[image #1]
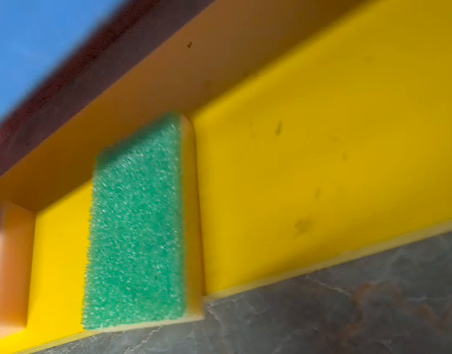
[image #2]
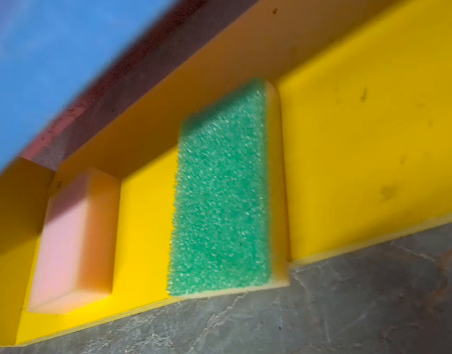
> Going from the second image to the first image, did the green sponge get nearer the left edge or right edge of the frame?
Left edge
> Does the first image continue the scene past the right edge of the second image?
Yes
